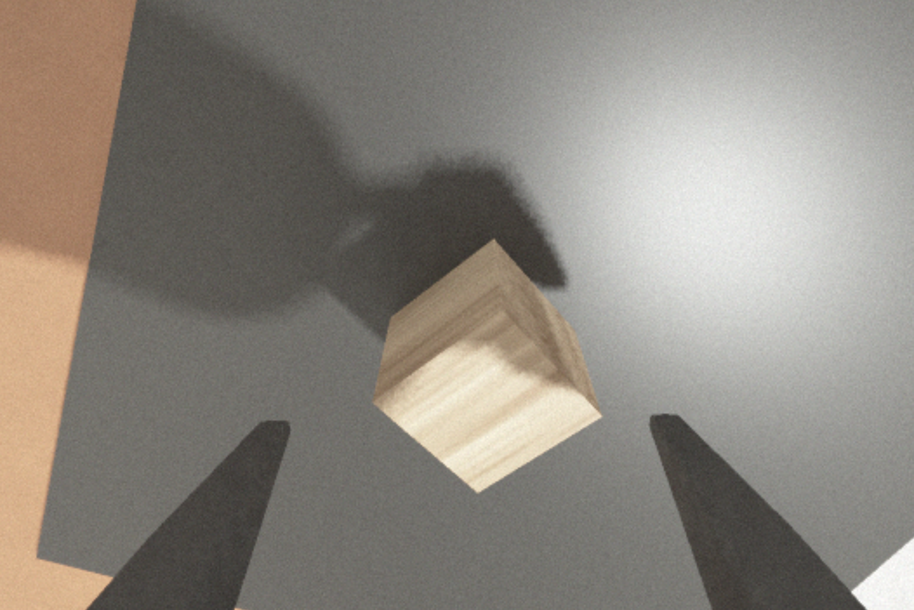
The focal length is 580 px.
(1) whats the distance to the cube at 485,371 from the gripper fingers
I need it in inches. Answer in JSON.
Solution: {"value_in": 0.6}
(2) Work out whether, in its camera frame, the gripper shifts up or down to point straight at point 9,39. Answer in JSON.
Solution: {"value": "up"}
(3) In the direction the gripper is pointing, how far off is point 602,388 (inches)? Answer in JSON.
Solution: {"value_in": 1.8}
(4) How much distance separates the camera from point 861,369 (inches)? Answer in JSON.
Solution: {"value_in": 7.9}
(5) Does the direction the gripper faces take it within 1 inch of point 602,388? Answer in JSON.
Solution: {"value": false}
